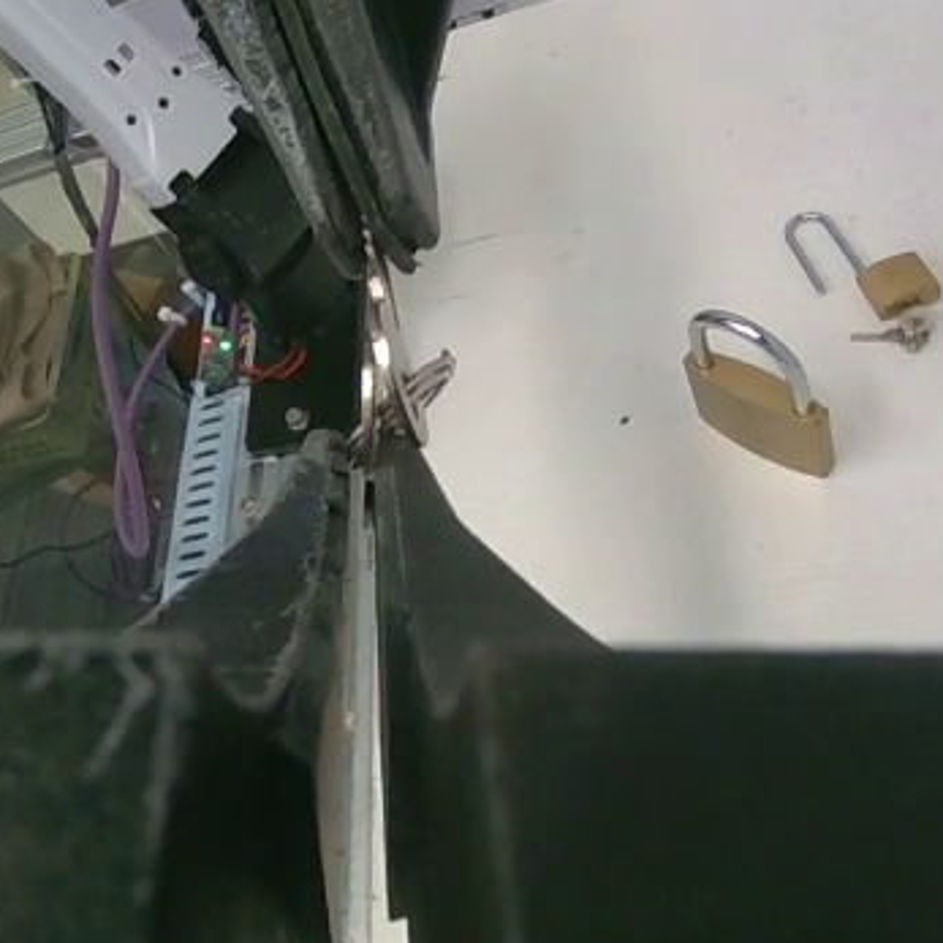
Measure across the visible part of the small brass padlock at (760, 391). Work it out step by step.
Real span: about 6.6 cm
Endpoints: (688, 355), (829, 425)
Span in pixels = sqrt((829 - 688)^2 + (425 - 355)^2) = 157 px
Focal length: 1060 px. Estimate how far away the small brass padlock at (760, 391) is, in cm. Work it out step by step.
Distance from the camera = focal length * real span / span in pixels = 1060 * 6.6 / 157 = 44.6 cm
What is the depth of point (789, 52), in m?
0.63
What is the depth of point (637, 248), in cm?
59.2
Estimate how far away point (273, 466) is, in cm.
60.6
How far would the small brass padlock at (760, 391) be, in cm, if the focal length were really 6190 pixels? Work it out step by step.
Distance from the camera = focal length * real span / span in pixels = 6190 * 6.6 / 157 = 260.2 cm
